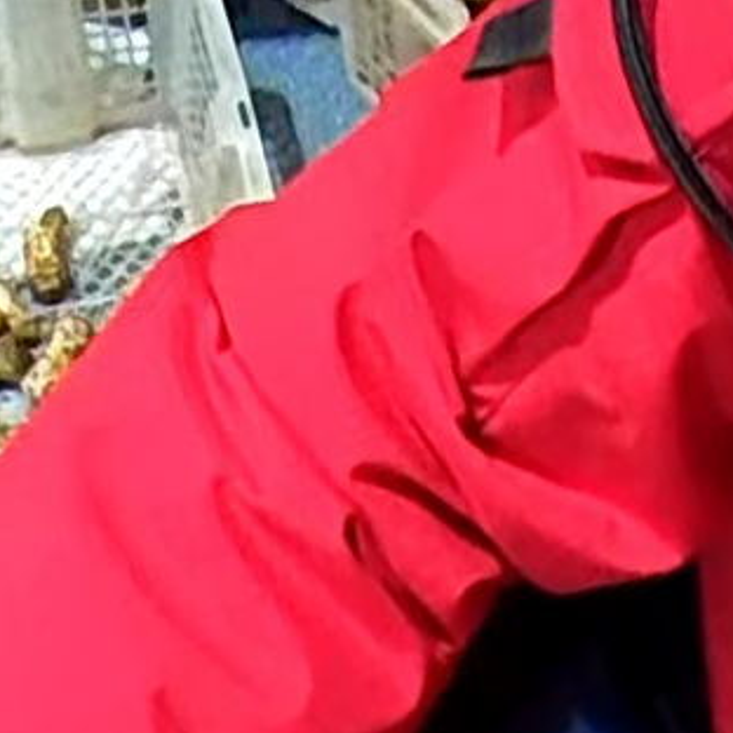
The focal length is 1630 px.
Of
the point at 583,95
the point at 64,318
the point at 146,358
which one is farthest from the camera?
the point at 64,318

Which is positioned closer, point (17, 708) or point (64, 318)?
point (17, 708)

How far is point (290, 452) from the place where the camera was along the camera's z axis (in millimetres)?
381

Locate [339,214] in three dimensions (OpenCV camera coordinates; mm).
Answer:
(-7, -38, 402)

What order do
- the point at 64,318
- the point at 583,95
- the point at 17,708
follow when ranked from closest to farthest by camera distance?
the point at 583,95 < the point at 17,708 < the point at 64,318

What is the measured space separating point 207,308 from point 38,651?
0.335 ft

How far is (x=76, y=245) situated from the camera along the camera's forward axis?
1061 mm

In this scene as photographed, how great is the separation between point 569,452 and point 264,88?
0.805 meters

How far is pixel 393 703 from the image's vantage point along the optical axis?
15.39 inches

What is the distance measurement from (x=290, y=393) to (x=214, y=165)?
0.591m

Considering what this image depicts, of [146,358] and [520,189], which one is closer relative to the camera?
[520,189]

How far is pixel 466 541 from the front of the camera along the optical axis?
392mm

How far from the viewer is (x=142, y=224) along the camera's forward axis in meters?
1.087

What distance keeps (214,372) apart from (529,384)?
0.289ft

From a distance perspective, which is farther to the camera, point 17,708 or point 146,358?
point 146,358

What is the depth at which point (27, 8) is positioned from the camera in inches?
40.22

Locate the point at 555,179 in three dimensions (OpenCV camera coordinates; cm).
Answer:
(4.0, -3.9, 34.4)

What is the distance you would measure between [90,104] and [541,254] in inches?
31.84

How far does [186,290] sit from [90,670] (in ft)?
0.367

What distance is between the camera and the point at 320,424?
15.05 inches

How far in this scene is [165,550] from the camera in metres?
0.380

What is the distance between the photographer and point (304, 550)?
14.82 inches

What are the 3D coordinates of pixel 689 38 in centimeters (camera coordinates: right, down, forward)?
(6.2, -6.3, 31.3)
